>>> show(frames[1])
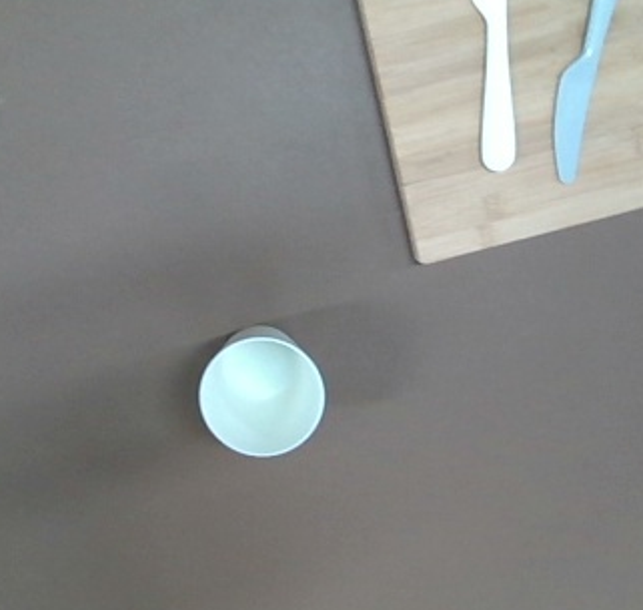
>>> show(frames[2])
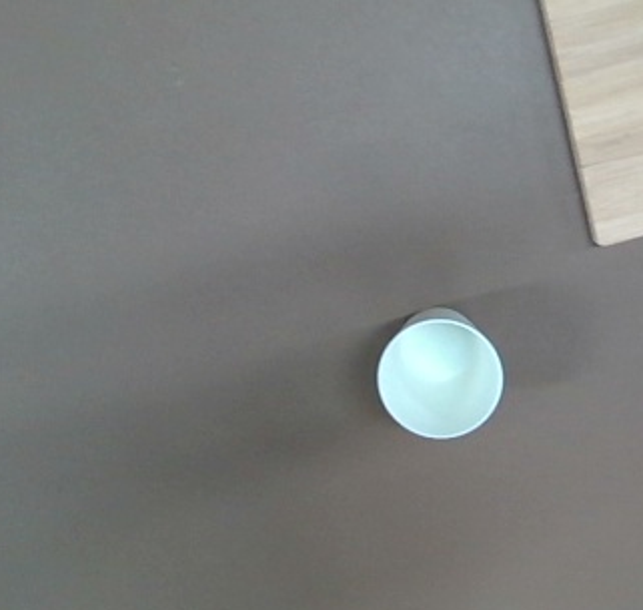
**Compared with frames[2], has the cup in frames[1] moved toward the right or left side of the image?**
Left.

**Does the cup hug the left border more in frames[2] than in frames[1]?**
No.

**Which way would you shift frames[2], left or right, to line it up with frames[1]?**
Left.

